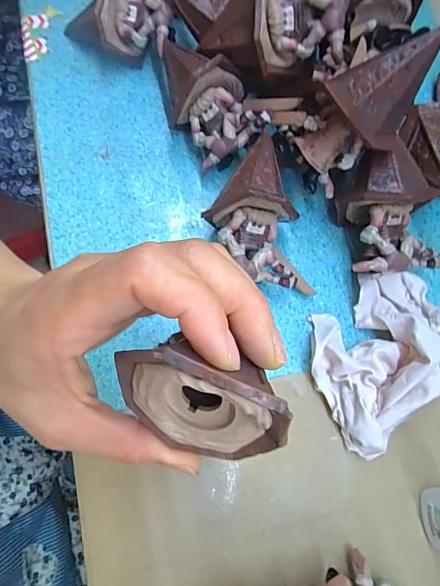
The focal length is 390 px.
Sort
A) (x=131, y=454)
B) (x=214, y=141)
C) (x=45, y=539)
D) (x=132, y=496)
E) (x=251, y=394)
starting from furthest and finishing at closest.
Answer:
(x=45, y=539) > (x=214, y=141) > (x=132, y=496) > (x=131, y=454) > (x=251, y=394)

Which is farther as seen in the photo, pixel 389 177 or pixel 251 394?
pixel 389 177

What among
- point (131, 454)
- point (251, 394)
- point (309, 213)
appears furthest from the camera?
point (309, 213)

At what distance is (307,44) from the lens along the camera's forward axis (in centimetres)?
24.8

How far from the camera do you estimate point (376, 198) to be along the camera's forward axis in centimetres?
25.4

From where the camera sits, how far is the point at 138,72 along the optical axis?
0.328 metres

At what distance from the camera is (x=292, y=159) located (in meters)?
0.281

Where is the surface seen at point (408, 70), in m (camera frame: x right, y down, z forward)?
(0.103, -0.123, 0.218)

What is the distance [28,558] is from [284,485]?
0.793 feet

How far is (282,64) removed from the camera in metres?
0.267

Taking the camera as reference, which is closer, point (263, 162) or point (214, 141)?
point (263, 162)

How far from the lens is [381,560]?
0.818 feet

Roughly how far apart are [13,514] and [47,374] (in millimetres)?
257

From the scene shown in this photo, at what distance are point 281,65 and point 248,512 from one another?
29.5cm

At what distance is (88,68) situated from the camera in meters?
0.323

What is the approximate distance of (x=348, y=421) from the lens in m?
0.252

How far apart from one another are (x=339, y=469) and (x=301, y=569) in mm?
62

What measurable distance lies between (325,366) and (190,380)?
0.178 metres

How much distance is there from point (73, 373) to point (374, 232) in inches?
8.36

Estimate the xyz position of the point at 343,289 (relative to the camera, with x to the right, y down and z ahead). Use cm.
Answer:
(9.0, -0.3, 29.6)

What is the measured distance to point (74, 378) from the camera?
0.142 meters

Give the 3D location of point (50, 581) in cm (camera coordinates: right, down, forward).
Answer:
(-15.0, 25.3, 34.0)

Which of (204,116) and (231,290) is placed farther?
(204,116)
